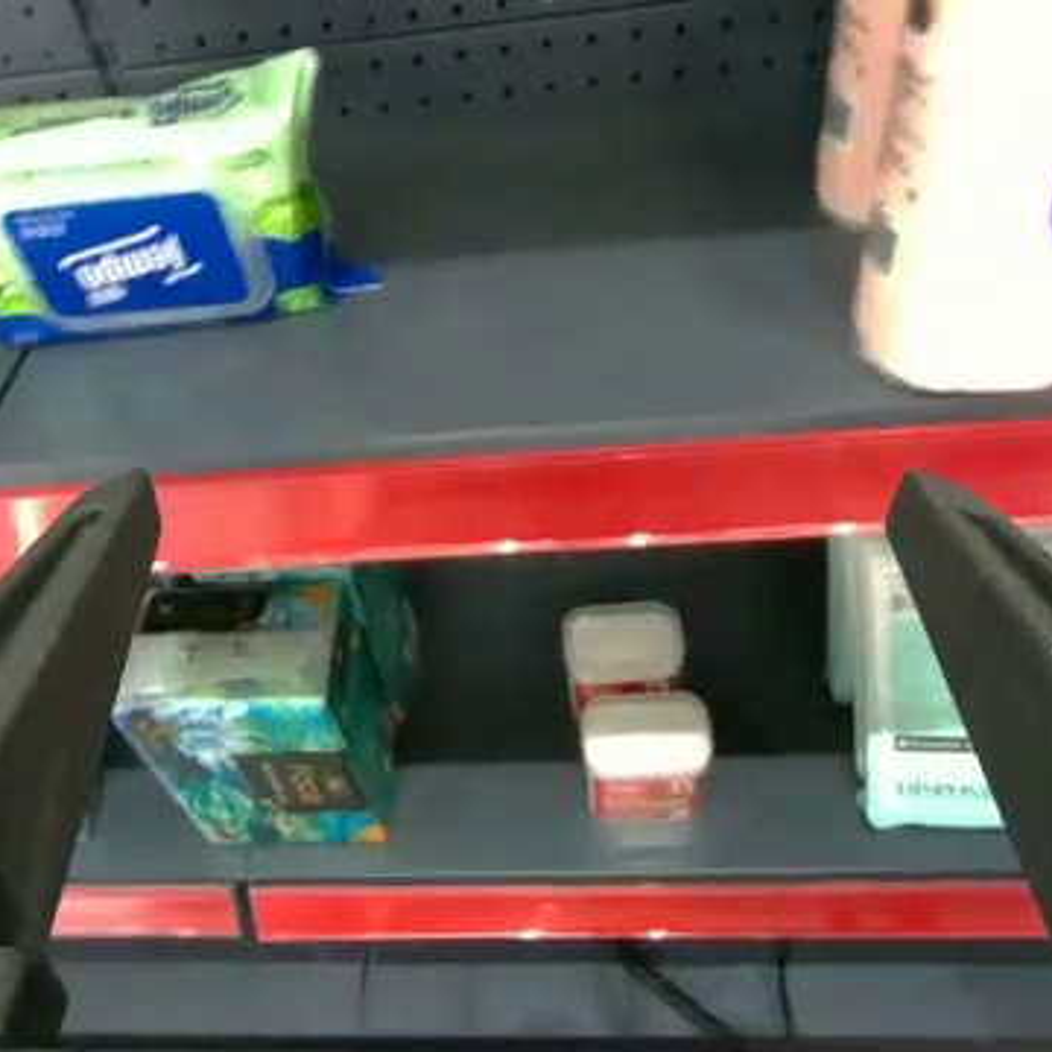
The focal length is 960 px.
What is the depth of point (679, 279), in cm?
42.2
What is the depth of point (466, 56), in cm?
53.5
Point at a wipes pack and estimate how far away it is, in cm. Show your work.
Position in the image: (109, 191)
Opposite edges: (89, 100), (122, 332)
Apparent size = √((122 - 89)² + (332 - 100)²) = 234 px
True size ≈ 9.7 cm
Depth = focal length × true size / apparent size = 960 × 9.7 / 234 = 39.8 cm
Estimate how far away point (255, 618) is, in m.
0.592
